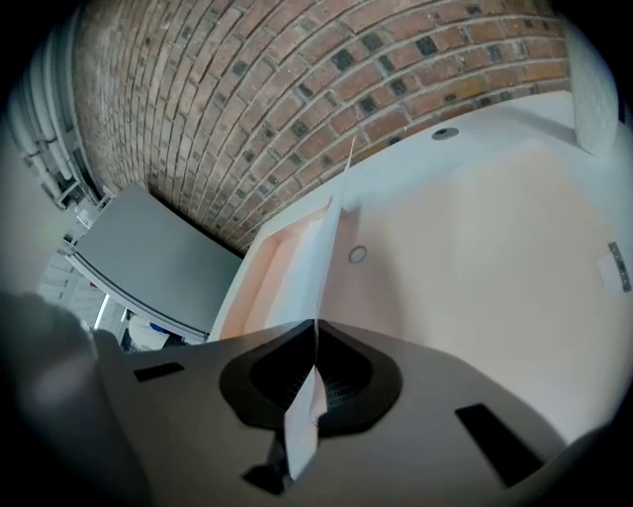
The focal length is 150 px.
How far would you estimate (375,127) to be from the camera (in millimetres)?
297

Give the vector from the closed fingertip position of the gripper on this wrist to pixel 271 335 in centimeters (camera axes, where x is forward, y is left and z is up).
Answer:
(-3.0, 1.9, 0.5)

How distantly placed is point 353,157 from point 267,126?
0.258 metres

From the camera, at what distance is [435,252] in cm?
13.2

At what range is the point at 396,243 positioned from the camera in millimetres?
170

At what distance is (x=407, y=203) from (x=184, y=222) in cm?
102.0

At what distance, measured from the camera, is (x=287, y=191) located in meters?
0.518

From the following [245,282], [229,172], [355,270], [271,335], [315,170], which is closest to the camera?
[271,335]

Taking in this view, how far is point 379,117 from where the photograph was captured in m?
0.275

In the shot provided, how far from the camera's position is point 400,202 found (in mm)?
202

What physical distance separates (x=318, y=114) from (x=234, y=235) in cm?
76.6

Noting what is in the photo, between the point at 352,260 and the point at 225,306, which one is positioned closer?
the point at 352,260

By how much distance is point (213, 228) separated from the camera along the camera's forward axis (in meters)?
0.816

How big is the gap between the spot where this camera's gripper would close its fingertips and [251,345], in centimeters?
5.0

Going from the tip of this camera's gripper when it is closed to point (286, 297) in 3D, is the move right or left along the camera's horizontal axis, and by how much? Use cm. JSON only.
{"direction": "left", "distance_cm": 4.8}

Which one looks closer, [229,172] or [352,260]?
[352,260]

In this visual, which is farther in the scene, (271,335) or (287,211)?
(287,211)

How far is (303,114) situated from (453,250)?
1.392 ft

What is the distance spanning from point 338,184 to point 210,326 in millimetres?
898

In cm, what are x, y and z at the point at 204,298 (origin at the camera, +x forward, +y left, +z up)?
(67.4, 60.9, -26.1)

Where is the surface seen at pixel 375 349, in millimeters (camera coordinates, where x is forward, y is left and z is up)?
(63, -28, -48)

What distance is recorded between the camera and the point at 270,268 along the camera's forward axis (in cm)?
33.6

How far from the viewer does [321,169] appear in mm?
427

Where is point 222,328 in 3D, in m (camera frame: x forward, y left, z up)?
(0.231, 0.176, -0.144)

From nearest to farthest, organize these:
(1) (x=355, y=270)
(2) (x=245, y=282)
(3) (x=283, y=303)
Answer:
1. (1) (x=355, y=270)
2. (3) (x=283, y=303)
3. (2) (x=245, y=282)

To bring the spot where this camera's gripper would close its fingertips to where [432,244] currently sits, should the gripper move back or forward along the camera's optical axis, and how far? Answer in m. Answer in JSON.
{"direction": "forward", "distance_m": 0.031}

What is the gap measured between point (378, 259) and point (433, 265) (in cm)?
6.4
